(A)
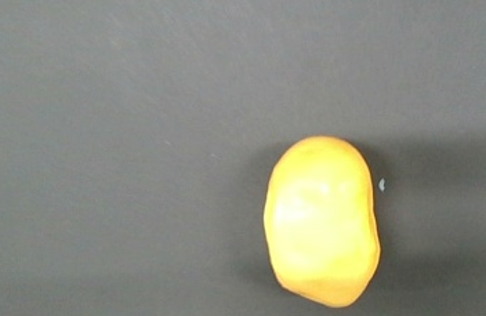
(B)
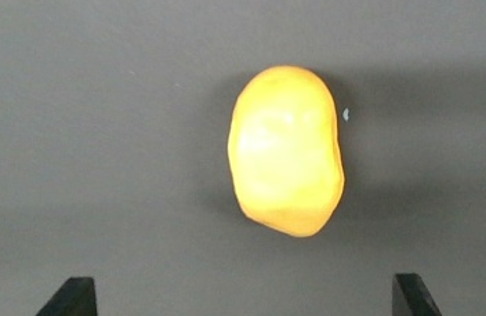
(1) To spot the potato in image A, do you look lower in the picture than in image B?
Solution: Yes
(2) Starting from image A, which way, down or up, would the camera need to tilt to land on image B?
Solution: Down
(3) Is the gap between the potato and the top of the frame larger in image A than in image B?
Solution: Yes
